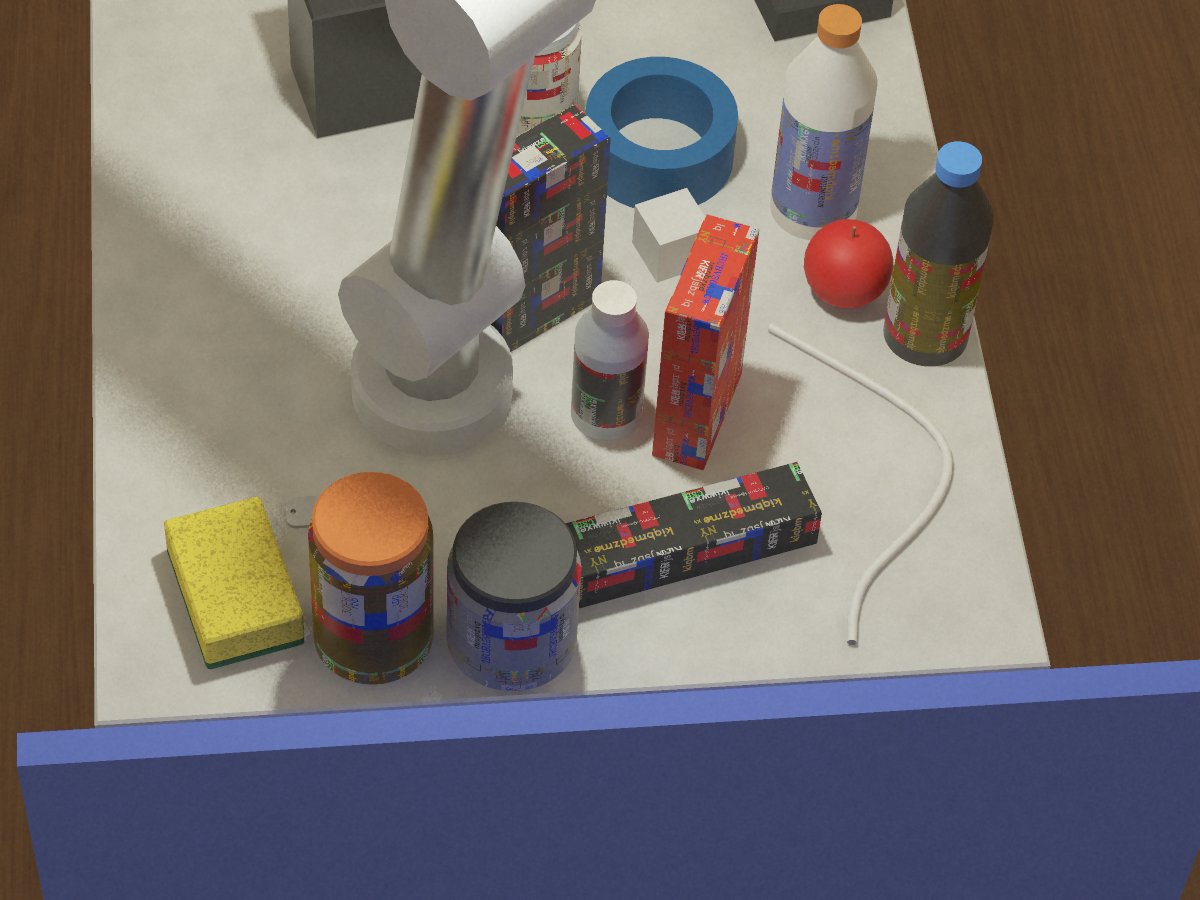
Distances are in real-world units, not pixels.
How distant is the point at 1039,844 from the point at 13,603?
167.4 centimetres

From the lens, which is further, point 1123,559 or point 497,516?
point 1123,559

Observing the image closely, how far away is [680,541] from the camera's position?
84.32 inches

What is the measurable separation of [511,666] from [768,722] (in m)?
0.42

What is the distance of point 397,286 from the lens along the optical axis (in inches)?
83.05

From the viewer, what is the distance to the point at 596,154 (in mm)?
2177

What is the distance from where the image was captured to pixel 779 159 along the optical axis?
2.32 metres

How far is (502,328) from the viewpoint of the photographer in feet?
7.38

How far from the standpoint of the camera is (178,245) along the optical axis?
232.8 centimetres

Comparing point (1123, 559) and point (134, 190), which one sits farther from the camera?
point (1123, 559)

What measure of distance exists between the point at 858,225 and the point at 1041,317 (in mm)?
1287

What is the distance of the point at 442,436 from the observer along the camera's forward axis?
2.20 meters

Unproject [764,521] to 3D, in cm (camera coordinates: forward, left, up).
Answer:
(215.4, -11.1, -4.8)

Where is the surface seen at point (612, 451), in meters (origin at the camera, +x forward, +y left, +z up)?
(2.232, -0.009, -0.001)

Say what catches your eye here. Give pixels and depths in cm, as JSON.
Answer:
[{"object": "bottle", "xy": [824, 127], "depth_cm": 225.9}]

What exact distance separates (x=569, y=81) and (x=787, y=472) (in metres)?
0.34

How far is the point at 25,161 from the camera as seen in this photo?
3.62m

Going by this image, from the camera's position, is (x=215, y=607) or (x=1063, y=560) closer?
(x=215, y=607)
